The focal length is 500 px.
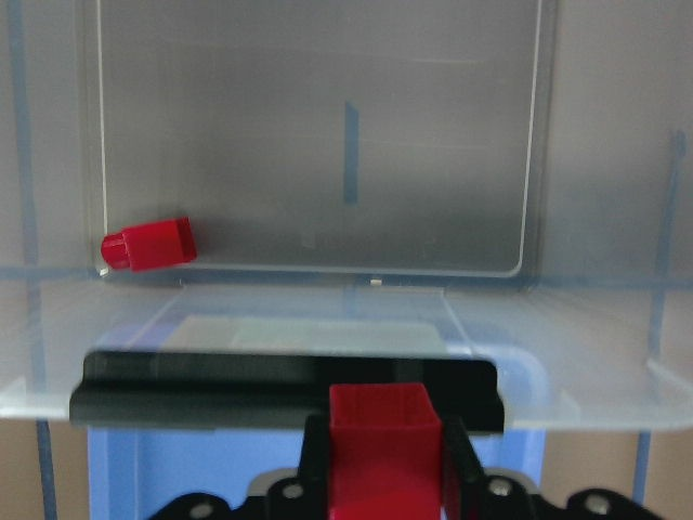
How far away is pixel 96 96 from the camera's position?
35.3 centimetres

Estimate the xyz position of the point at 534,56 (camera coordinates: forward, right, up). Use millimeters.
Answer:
(354, 130, 143)

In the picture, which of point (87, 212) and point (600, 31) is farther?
point (87, 212)

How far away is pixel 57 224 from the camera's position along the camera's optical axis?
36.6cm

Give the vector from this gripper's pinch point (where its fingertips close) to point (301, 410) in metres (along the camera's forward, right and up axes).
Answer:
(0.046, -0.032, -0.004)

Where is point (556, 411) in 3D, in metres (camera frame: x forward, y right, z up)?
(0.213, 0.087, -0.065)

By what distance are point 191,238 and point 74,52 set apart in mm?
153

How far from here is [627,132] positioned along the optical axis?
343 mm

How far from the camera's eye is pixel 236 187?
1.193 feet

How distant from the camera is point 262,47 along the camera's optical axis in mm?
350

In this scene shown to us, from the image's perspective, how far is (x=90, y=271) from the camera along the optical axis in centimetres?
37.1

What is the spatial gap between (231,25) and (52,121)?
0.475 feet

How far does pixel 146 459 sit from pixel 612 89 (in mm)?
441

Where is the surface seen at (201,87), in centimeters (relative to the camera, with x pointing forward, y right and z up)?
(35.3, -10.5, 12.2)

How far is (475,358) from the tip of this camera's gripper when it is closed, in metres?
0.070

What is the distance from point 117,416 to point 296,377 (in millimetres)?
76

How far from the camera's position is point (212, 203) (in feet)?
1.196

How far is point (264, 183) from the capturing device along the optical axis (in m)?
0.363

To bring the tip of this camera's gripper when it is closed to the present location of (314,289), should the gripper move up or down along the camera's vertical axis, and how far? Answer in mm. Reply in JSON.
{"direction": "up", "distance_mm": 36}

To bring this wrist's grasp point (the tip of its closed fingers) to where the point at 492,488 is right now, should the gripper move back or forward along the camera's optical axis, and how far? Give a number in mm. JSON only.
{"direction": "back", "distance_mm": 47}

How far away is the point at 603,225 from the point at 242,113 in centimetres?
26.7

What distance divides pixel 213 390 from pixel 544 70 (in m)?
0.307

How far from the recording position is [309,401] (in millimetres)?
208
